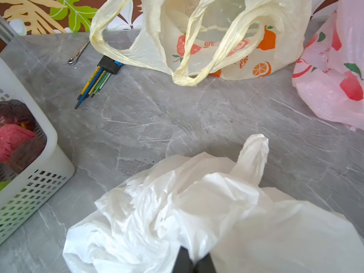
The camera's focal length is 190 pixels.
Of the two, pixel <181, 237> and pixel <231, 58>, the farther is pixel <231, 58>.
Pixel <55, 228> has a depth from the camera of 327 millimeters.
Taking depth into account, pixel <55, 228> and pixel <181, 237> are 334 millimeters apart.
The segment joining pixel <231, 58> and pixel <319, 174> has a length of 219 millimeters.
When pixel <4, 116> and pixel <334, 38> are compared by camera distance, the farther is pixel <4, 116>.
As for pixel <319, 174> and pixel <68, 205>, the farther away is pixel <68, 205>.
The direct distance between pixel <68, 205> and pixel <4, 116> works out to 205 millimeters.
